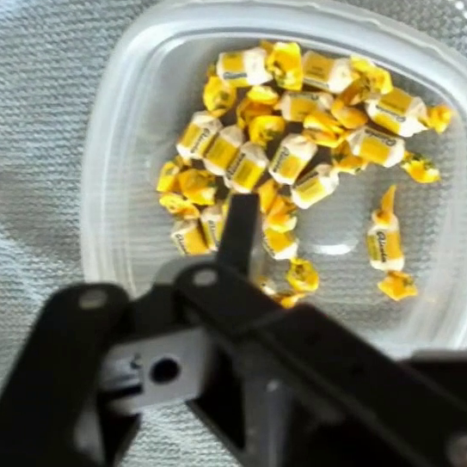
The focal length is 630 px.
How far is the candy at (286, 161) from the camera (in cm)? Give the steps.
Physical span ≈ 2.4 cm
Opposite edges: (275, 178), (305, 137)
Span in the image = √((305 - 275)² + (178 - 137)²) = 51 px
Depth = focal length · physical span / span in the image = 630 · 2.4 / 51 = 29.6 cm
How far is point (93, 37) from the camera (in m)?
0.316
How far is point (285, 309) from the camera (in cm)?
9.9
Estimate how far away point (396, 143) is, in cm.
27.4
